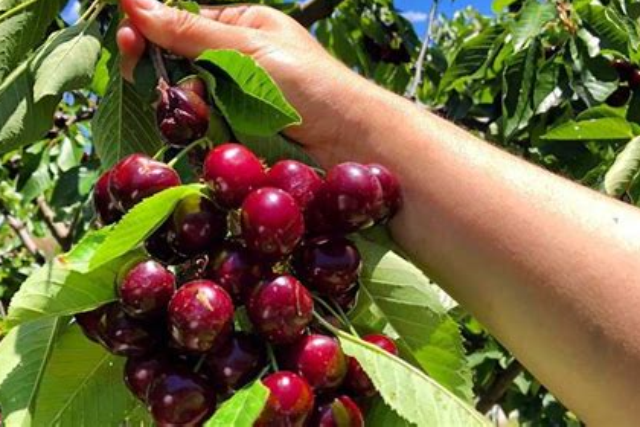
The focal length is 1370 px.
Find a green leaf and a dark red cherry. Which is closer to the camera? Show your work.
Green leaf: at (412, 316), depth ~ 51.8 cm
Dark red cherry: at (200, 316), depth ~ 46.6 cm
Comparison: 46.6 < 51.8
Answer: dark red cherry
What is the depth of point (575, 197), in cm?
56.9
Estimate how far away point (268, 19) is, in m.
0.611
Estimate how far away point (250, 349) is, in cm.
48.0
